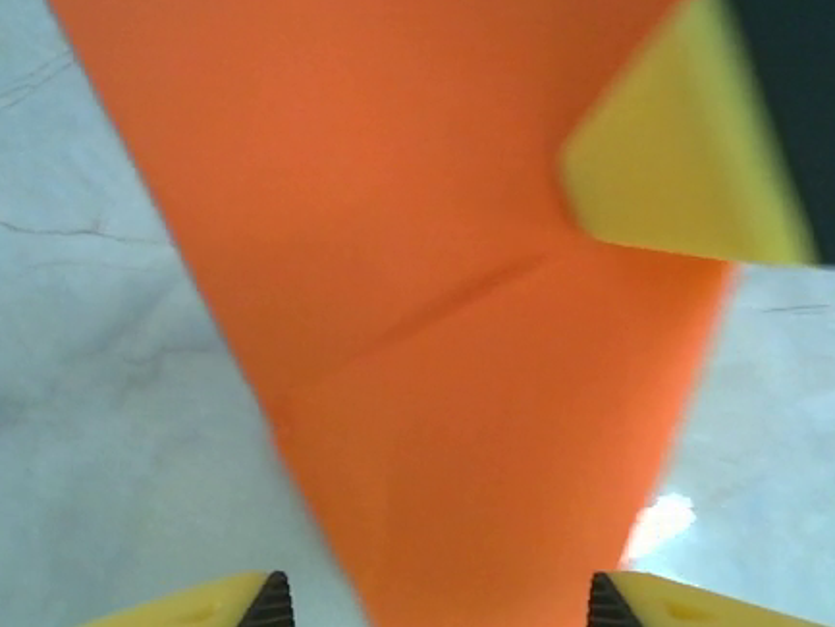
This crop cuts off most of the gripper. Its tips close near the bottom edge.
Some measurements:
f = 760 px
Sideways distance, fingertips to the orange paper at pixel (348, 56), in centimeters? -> 1.6 centimeters left
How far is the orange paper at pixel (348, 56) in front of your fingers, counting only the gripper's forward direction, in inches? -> roughly 2.9 inches
